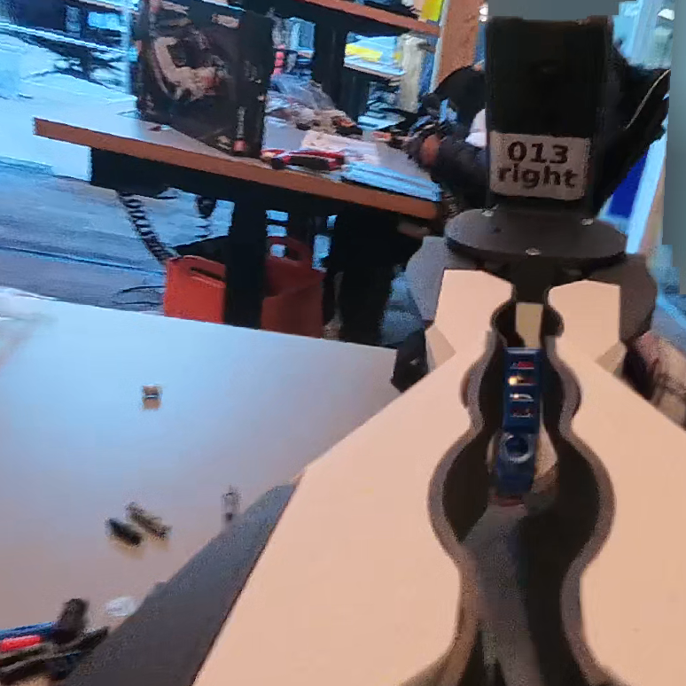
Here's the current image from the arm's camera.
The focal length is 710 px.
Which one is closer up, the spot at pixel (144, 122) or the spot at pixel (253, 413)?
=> spot at pixel (253, 413)
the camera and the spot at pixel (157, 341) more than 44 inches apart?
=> no
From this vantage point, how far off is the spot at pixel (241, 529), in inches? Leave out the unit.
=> 3.6
